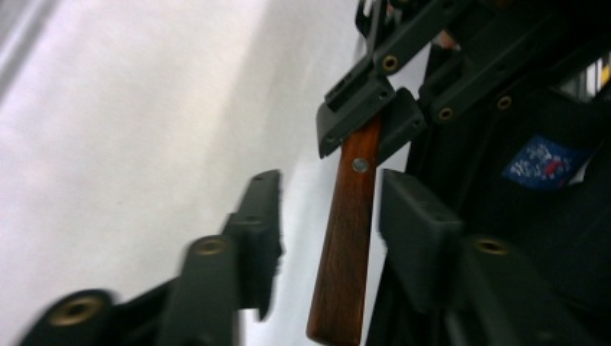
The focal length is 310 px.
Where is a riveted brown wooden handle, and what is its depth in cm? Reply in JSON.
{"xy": [337, 299], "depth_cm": 8.0}
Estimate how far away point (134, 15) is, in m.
0.183
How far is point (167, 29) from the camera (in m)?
0.184
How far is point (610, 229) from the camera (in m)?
0.191
